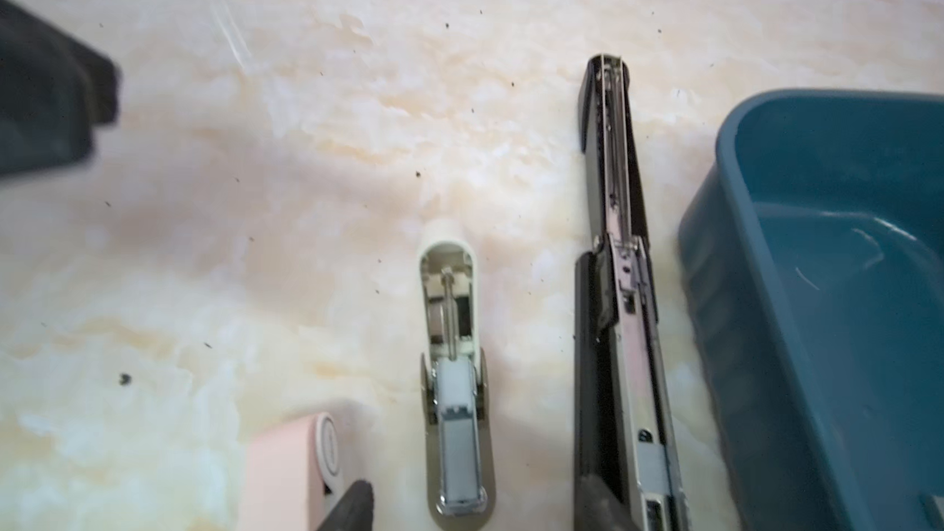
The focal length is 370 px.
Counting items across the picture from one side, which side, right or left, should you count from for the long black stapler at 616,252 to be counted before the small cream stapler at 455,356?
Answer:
right
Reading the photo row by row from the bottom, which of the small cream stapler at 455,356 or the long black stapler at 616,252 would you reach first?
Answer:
the small cream stapler
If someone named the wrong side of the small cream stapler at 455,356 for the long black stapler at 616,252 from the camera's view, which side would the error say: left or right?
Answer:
left
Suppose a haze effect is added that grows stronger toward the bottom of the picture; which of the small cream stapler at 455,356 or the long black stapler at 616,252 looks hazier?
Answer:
the small cream stapler
